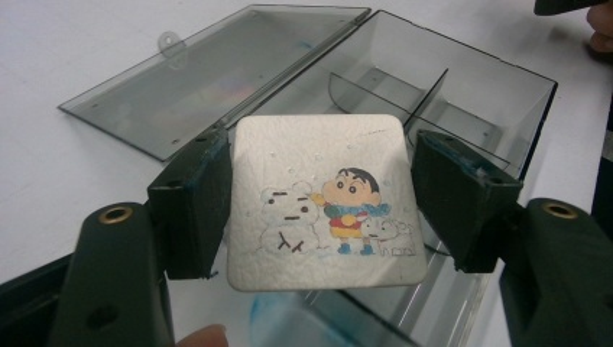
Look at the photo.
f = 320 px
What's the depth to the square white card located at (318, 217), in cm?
8.8 centimetres
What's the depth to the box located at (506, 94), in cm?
20.8 centimetres
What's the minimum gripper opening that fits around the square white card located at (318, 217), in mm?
52 millimetres
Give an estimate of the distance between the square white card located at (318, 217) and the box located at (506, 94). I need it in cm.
18.9 centimetres
